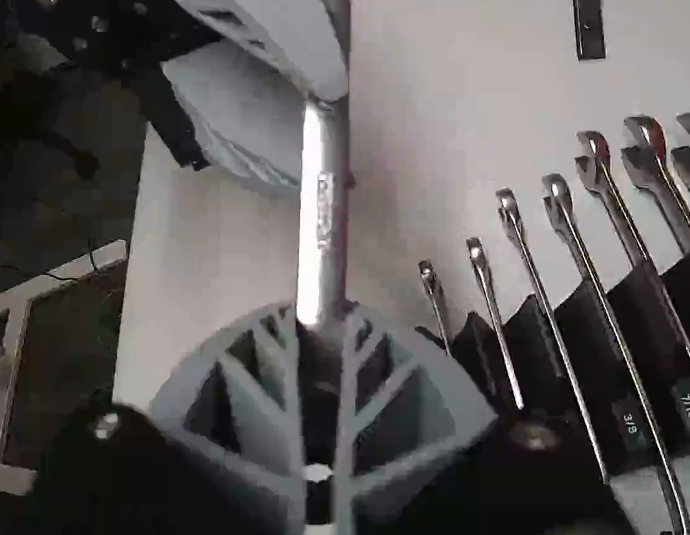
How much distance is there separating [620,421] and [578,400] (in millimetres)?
14

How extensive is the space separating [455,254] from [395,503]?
186 millimetres

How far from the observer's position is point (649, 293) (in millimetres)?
190

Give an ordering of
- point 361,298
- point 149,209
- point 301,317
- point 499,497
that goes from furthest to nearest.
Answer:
point 149,209
point 361,298
point 301,317
point 499,497

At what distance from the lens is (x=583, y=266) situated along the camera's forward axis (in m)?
0.22

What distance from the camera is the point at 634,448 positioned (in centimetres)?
18.3

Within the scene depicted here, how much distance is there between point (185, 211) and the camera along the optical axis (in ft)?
1.03

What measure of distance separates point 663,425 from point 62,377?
1.49m

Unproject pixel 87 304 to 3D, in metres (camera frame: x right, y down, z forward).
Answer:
(-0.648, 0.108, 1.504)

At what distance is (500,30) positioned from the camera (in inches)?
11.35

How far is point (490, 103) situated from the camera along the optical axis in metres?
0.27

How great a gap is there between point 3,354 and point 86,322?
0.812ft

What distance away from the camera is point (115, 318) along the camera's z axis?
57.35 inches

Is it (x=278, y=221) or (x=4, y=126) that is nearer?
(x=278, y=221)

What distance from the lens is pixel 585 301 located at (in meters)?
0.20

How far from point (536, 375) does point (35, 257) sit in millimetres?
1723

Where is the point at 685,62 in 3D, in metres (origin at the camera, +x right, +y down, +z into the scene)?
(0.151, -0.085, 0.245)

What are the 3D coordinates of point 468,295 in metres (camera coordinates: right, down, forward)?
(0.049, 0.012, 0.241)

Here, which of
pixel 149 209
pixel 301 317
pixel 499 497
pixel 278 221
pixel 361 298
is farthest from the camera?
pixel 149 209

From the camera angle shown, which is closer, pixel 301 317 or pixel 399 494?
pixel 399 494

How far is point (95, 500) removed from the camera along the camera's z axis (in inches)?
2.60

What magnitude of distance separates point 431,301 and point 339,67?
0.511 feet

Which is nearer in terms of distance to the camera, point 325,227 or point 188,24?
point 325,227
